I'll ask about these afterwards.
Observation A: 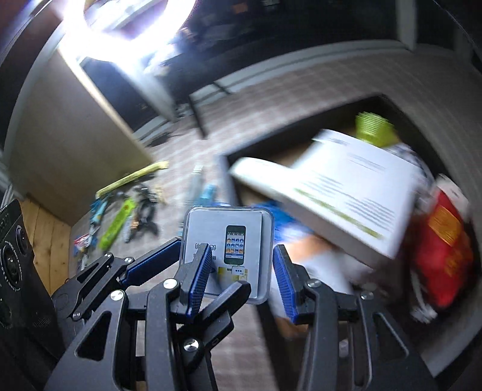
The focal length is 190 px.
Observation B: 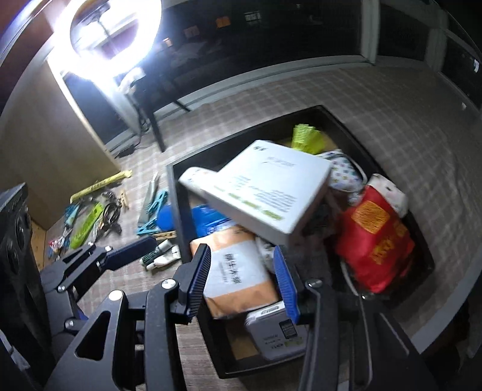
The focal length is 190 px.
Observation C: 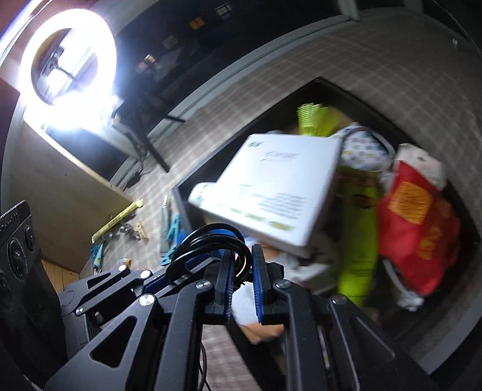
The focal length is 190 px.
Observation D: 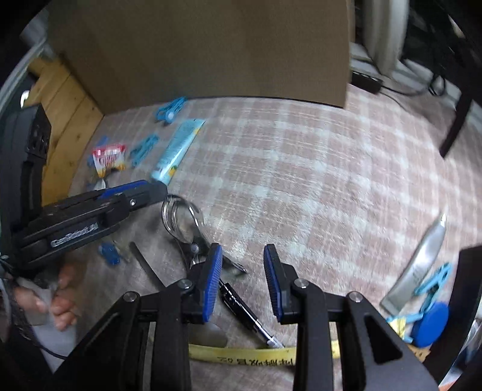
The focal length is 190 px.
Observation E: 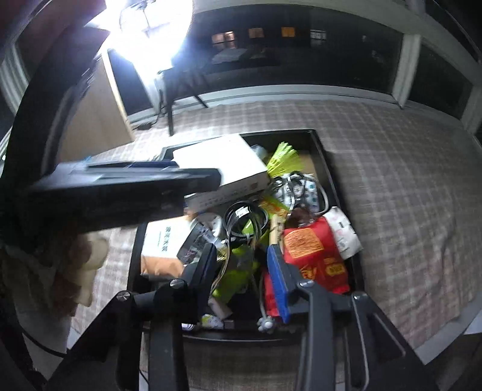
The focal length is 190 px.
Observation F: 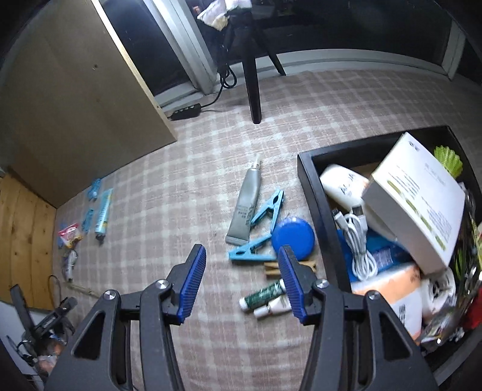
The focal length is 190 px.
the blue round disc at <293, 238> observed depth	7.8 in.
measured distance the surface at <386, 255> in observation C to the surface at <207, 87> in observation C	20.7 in.
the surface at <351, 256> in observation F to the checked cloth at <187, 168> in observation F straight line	10.3 in.
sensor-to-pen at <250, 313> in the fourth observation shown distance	5.4 in.
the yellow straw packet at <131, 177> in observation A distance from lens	15.4 in.
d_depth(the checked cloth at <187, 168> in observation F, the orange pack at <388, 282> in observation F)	6.4 in.
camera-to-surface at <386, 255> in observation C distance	5.3 in.
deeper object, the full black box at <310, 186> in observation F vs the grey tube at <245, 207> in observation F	The grey tube.
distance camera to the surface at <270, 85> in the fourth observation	7.3 in.
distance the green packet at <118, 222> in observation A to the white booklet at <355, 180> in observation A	18.5 in.
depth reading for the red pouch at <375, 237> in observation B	6.3 in.
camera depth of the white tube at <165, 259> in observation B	10.9 in.
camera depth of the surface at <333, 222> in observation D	5.7 in.
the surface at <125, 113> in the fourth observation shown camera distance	12.5 in.
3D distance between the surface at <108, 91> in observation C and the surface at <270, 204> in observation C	14.4 in.
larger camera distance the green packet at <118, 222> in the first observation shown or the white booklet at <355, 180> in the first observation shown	The green packet.
